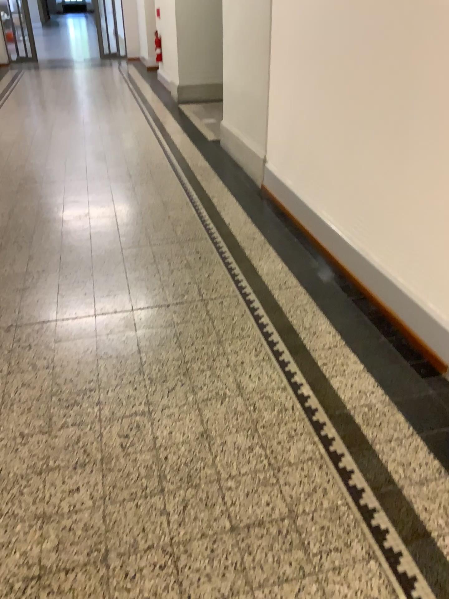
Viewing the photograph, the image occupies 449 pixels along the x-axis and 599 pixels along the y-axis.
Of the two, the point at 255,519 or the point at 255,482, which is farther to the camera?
the point at 255,482

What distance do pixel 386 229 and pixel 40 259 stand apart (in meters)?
2.19

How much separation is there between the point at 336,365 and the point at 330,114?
5.32ft

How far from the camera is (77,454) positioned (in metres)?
1.90

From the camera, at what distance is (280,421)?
2039 mm

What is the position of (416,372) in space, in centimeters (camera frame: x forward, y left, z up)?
(230, -89, -36)

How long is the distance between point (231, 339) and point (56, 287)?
1.17 m

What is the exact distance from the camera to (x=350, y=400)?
2.14 m

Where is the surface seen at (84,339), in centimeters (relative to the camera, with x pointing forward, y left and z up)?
(254, 71, -24)

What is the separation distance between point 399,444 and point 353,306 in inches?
39.9

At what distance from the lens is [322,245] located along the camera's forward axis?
11.1ft

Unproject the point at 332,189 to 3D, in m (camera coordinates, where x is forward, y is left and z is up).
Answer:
(3.20, -0.70, 0.66)

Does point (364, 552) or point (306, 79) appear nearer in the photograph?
point (364, 552)

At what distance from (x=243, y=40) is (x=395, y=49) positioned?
7.51 feet

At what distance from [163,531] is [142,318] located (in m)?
1.28

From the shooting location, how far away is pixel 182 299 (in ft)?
9.39

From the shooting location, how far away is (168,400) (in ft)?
7.05

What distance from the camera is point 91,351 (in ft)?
8.05

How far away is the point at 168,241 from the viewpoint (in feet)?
11.6

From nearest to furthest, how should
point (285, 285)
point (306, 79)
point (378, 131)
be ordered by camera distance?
point (378, 131) < point (285, 285) < point (306, 79)

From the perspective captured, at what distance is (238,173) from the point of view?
4.85m

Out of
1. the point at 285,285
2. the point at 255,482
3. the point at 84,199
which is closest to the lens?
the point at 255,482
